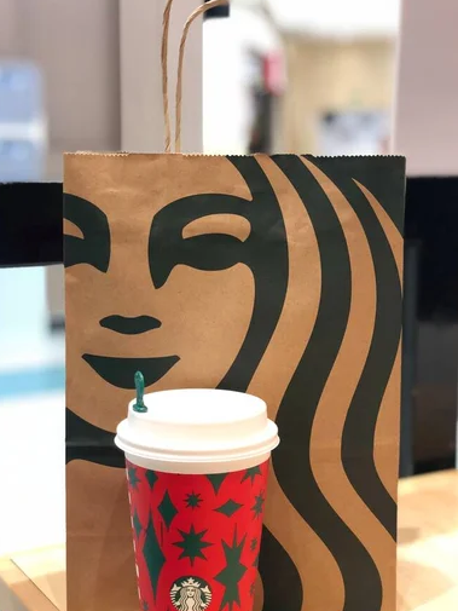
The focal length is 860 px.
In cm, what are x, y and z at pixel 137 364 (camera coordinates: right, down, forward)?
(-7, 5, 67)

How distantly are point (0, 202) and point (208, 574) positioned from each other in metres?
0.44

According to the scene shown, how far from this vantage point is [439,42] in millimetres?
1155

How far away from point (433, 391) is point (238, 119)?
452 millimetres

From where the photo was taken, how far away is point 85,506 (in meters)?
0.67

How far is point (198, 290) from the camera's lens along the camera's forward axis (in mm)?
670

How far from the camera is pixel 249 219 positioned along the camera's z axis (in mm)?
671

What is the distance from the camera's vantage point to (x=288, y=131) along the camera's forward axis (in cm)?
110

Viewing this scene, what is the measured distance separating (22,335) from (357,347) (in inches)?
34.3

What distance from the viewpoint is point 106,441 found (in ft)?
2.22

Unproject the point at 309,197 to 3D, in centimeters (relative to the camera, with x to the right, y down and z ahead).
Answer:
(6, -8, 67)

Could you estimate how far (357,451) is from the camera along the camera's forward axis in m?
0.69

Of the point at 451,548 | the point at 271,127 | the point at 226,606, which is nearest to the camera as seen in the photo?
the point at 226,606

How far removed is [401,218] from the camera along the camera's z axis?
0.69 metres

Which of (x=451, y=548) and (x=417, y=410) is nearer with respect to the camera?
(x=451, y=548)

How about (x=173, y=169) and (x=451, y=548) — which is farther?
(x=451, y=548)

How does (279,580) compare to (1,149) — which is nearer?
(279,580)

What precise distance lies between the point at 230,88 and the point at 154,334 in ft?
1.64

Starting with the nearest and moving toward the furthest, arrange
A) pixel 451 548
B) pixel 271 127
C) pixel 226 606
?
pixel 226 606, pixel 451 548, pixel 271 127

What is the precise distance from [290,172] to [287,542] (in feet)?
0.97

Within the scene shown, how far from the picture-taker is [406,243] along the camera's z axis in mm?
1121

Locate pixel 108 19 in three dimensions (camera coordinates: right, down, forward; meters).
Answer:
(-0.13, -0.31, 0.92)

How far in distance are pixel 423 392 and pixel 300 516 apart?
521mm
